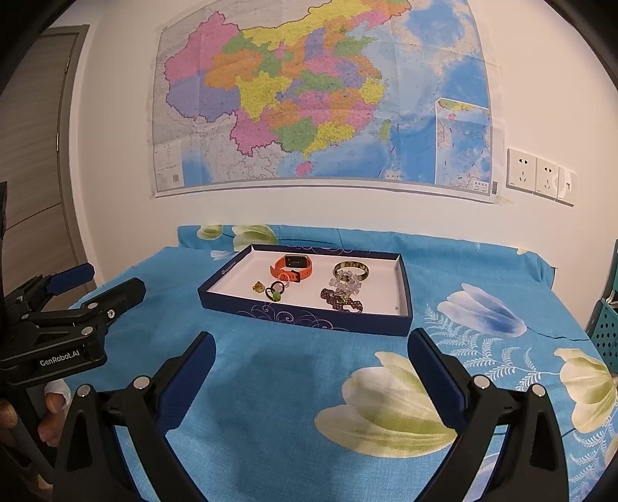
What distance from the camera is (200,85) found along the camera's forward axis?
1.427 ft

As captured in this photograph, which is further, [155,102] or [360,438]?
[155,102]

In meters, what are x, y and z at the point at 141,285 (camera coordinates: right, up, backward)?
(-0.117, -0.013, -0.134)

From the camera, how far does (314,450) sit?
0.149 metres

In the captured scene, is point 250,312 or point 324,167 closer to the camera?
point 250,312

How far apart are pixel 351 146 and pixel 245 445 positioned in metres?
0.501

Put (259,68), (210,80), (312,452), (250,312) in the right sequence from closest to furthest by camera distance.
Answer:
(312,452) → (250,312) → (259,68) → (210,80)

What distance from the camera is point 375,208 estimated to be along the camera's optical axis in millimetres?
474

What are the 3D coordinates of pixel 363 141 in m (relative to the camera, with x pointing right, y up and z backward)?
(0.107, 0.252, -0.419)

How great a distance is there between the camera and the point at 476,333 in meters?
0.250

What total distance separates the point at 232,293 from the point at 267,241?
0.684 ft

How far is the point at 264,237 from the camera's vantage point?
0.545 metres

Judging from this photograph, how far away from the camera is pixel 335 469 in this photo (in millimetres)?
132

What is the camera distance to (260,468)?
0.132 meters

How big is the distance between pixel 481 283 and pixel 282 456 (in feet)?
1.374

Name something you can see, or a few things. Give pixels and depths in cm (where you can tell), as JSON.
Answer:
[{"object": "mottled bangle", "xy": [350, 268]}, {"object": "green stone", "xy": [275, 293], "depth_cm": 34.5}, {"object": "shallow navy tray", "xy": [301, 315], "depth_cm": 28.7}, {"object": "orange watch", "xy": [292, 267]}, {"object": "table", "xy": [270, 386], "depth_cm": 21.2}, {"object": "wall map", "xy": [321, 92], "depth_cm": 39.1}]

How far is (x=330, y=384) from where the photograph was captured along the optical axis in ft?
0.700

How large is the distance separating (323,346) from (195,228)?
518mm
